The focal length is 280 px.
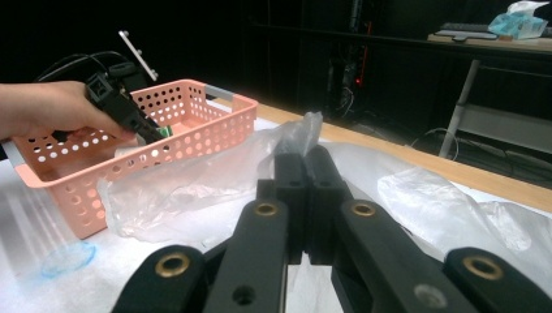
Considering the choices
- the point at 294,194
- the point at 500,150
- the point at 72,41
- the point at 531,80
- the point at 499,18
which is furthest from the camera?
the point at 500,150

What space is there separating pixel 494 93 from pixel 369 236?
1705 millimetres

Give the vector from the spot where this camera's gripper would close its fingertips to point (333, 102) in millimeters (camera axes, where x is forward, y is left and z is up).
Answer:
(1817, -390, 374)

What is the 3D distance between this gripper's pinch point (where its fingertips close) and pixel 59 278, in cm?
29.0

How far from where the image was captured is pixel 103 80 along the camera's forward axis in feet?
1.23

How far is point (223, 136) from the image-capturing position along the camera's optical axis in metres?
0.41

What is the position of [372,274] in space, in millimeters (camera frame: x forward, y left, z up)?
(56, -19, -23)

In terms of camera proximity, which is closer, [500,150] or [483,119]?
[483,119]

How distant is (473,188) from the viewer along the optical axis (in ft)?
1.29

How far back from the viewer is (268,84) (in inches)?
65.37

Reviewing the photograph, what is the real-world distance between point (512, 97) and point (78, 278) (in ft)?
5.68

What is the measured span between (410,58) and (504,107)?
0.55 metres

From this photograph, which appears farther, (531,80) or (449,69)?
(449,69)

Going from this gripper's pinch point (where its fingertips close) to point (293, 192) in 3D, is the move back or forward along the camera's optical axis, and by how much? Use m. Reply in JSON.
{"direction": "back", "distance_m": 0.031}

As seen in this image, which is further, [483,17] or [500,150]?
[500,150]

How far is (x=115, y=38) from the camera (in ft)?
3.32

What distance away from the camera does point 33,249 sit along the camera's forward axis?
302 mm

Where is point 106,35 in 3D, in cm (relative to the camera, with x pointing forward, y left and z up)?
(98.1, 59.1, 42.0)

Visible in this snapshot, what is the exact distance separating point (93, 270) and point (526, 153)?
203.3cm

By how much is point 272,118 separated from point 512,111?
53.93 inches

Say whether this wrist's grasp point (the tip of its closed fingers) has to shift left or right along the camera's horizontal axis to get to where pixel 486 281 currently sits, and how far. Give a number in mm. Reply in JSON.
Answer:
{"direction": "right", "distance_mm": 31}

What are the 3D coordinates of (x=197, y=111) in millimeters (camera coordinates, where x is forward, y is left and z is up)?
(556, 153, 88)

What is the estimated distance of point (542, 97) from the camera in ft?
4.15

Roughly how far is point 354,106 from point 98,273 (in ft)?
6.45

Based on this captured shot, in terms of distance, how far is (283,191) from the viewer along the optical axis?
0.08 metres

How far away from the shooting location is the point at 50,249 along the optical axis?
301 mm

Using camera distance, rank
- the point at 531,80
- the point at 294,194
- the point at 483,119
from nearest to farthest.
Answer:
the point at 294,194 → the point at 531,80 → the point at 483,119
